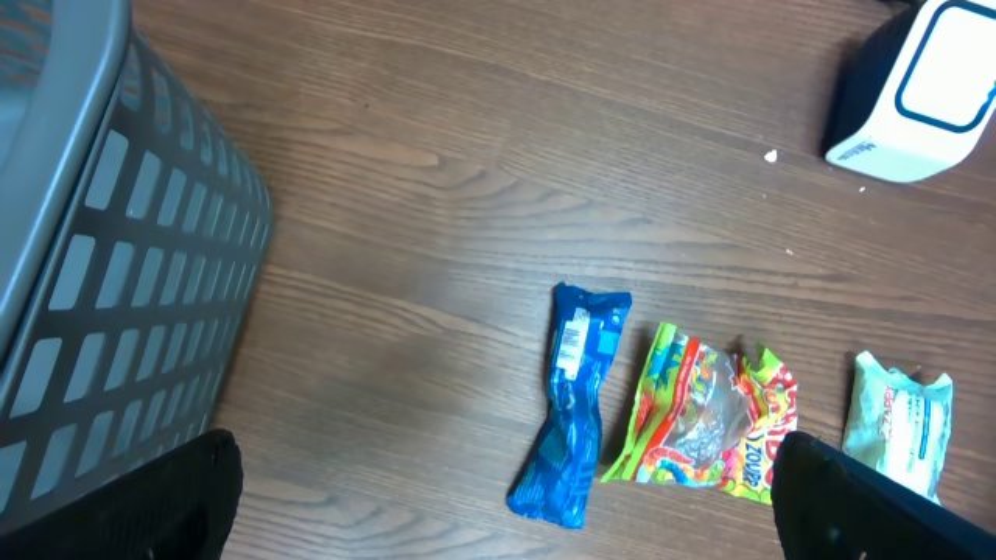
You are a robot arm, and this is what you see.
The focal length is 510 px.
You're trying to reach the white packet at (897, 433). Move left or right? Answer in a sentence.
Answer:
To center on the white packet at (897, 433), the arm must translate right.
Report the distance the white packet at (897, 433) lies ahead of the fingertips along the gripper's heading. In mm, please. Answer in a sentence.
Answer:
The forward offset of the white packet at (897, 433) from the gripper's fingertips along the approach axis is 231 mm.
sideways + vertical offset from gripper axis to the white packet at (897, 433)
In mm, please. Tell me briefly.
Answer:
Go 313 mm right and 208 mm down.
